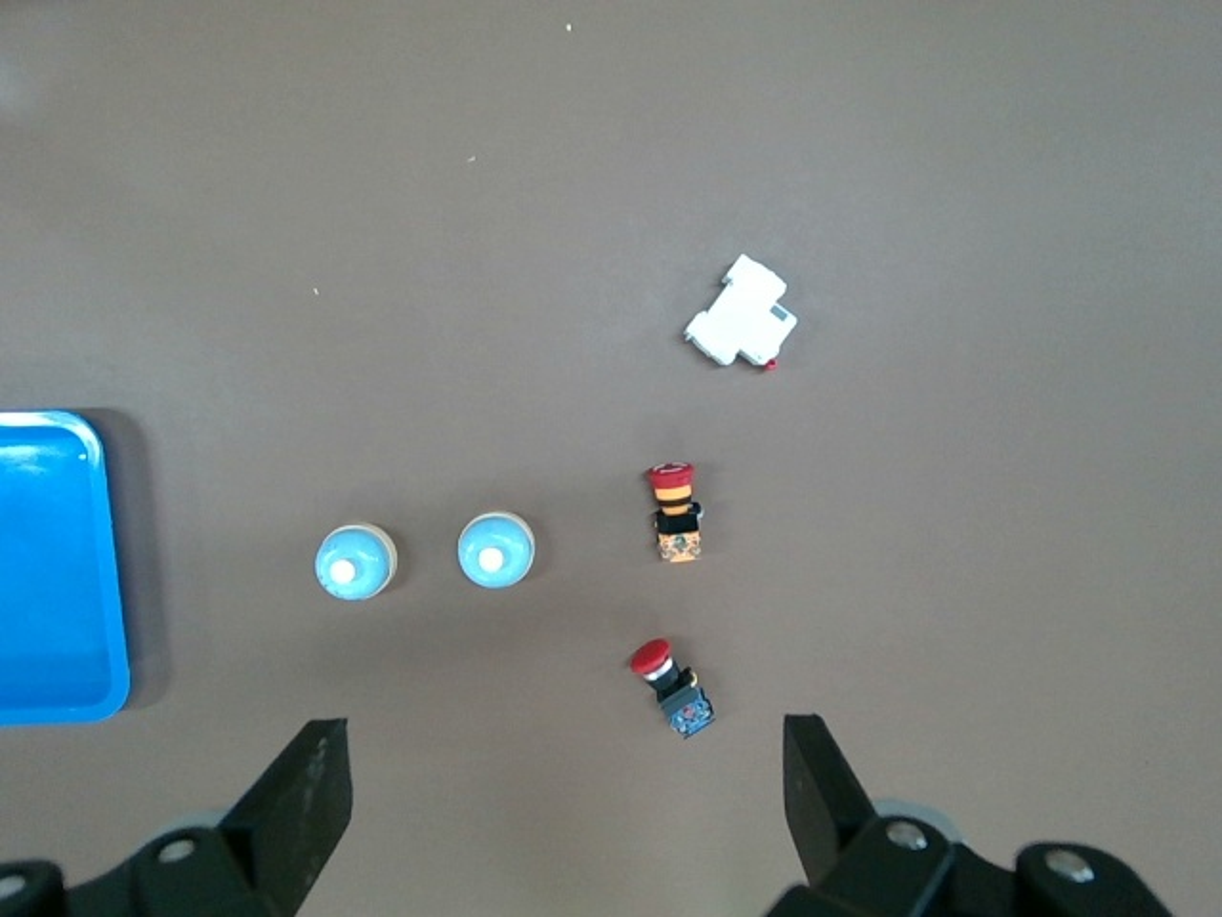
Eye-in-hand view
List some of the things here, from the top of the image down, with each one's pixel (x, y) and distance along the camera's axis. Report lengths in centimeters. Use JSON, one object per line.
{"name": "white toy", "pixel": [747, 318], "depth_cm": 57.1}
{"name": "small toy figure", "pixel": [678, 516], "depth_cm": 59.7}
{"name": "light blue round cup", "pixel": [495, 549], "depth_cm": 58.8}
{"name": "light blue round cup", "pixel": [356, 562], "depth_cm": 58.4}
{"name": "blue plastic tray", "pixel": [63, 654], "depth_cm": 64.2}
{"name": "small toy figure", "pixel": [688, 711], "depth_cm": 61.7}

